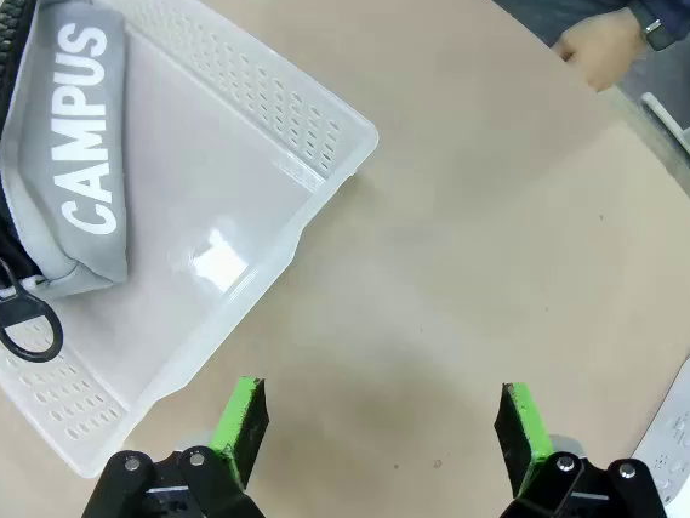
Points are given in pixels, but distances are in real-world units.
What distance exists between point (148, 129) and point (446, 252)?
20.9cm

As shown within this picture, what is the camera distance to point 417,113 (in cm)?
28.2

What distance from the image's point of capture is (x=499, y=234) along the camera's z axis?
0.275 metres

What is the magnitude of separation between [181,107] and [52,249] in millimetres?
131

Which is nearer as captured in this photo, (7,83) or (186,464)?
(186,464)

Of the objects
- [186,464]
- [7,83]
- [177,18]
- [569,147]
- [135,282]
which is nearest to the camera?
[186,464]

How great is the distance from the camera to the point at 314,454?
24.2 centimetres

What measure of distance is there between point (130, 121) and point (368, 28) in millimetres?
180

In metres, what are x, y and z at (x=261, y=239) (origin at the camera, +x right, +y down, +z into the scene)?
(-0.050, -0.011, 0.256)

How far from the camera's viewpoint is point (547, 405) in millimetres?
260

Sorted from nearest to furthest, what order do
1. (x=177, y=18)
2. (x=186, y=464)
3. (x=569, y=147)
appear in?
1. (x=186, y=464)
2. (x=177, y=18)
3. (x=569, y=147)

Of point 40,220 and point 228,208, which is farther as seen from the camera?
point 228,208

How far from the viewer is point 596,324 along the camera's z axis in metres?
0.273

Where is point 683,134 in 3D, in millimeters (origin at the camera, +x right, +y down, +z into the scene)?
(1282, -475, 1267)

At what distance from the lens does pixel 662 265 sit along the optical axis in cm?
28.7

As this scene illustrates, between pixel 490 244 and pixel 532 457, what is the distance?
0.612ft

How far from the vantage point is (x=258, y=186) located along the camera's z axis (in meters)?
0.261

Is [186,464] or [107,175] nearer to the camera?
[186,464]

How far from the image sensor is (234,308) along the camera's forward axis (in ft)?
0.581

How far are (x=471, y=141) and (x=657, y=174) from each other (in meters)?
0.180

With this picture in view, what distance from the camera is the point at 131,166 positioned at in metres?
0.254

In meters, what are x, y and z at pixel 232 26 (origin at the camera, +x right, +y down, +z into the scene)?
(-0.058, -0.118, 0.196)

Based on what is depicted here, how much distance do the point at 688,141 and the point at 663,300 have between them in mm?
1519
